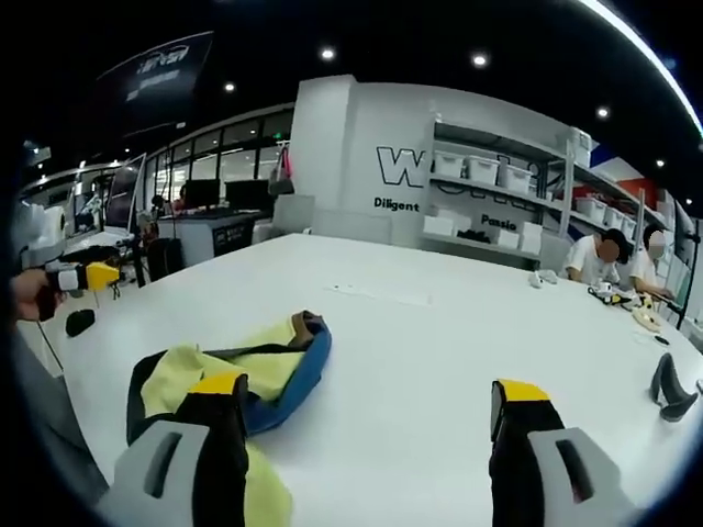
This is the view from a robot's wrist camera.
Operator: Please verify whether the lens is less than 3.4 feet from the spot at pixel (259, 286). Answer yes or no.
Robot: yes
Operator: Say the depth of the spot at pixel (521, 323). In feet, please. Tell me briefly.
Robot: Looking through the camera, the spot at pixel (521, 323) is about 1.5 feet away.
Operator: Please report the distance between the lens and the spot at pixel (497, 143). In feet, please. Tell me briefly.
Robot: The range from the camera to the spot at pixel (497, 143) is 6.1 feet.
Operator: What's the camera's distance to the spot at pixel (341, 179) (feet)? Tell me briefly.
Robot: In this image, the depth of the spot at pixel (341, 179) is roughly 8.1 feet.
